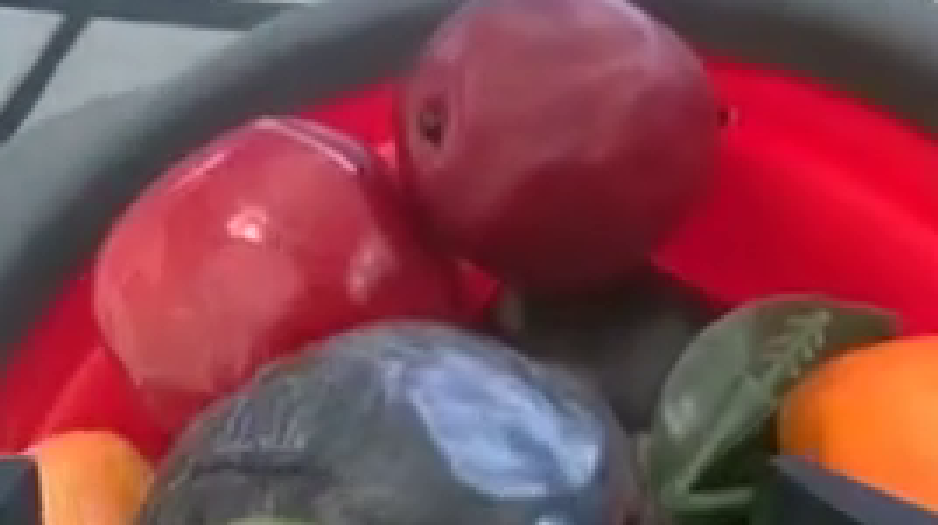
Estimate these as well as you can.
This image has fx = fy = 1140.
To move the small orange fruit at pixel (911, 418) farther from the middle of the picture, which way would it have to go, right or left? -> right
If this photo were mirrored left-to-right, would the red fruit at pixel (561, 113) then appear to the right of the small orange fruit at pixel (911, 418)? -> yes
